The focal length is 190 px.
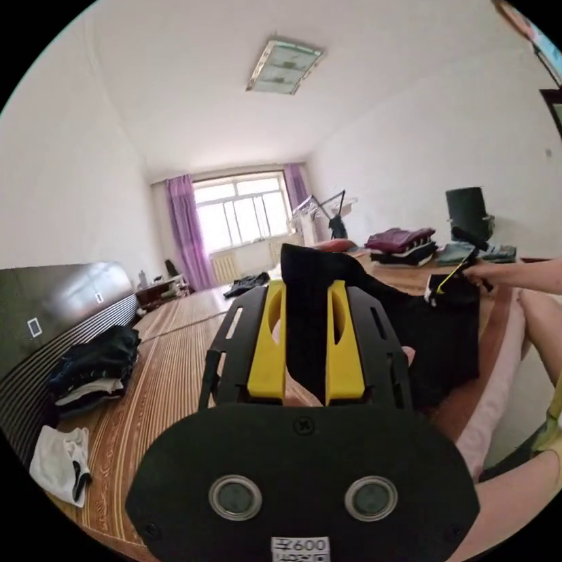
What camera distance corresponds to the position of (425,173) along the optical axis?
7.997ft

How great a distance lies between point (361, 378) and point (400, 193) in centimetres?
419.4

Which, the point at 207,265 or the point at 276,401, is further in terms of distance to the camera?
the point at 207,265

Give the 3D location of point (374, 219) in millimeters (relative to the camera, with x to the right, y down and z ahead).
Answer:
(2111, -1414, 3873)

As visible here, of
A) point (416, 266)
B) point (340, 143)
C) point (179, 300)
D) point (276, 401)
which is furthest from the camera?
point (340, 143)

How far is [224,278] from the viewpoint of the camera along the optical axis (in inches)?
210.62

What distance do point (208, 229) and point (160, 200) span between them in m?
1.620

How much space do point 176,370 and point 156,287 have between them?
2366mm

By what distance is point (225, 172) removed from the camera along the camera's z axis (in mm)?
4889

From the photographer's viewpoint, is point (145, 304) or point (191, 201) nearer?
point (145, 304)

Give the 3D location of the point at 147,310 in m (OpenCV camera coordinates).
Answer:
(-1.877, 0.406, 2.318)

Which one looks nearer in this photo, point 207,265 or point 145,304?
point 145,304

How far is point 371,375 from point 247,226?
19.130ft

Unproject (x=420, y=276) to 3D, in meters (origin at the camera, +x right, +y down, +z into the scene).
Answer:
(0.831, -0.022, 0.954)

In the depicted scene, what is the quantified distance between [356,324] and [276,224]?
6019 mm

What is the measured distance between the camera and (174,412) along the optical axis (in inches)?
19.41

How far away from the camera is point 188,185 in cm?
453.9

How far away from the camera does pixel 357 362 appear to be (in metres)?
0.069

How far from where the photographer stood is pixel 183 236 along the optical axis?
15.508ft

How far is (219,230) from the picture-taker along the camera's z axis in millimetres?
5289

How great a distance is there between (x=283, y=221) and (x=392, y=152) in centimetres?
374.2

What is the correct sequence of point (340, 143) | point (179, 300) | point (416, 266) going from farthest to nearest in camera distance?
point (340, 143) > point (179, 300) > point (416, 266)

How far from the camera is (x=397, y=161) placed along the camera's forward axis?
2.832 m
